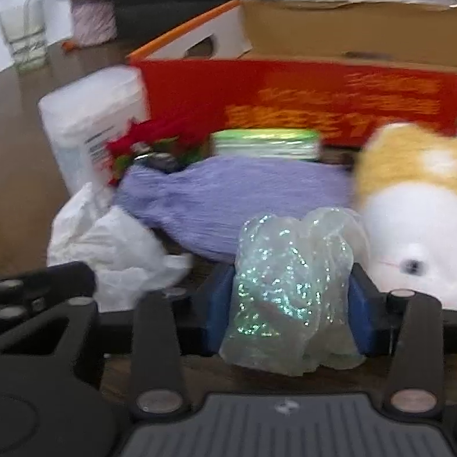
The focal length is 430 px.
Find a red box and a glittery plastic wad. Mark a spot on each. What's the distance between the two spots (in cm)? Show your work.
Red box: at (346, 96), depth ≈ 28.5 cm
Glittery plastic wad: at (294, 306), depth ≈ 12.1 cm
Difference in the image plane ≈ 9.7 cm
Depth difference = 28.5 − 12.1 = 16.4 cm
Total distance = √(difference in the image plane² + depth difference²) = √(9.7² + 16.4²) = 19.1 cm
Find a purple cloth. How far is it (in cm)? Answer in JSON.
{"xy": [242, 201], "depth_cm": 21.4}
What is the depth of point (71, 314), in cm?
8.0
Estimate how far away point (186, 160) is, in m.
0.247
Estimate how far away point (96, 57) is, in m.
0.603
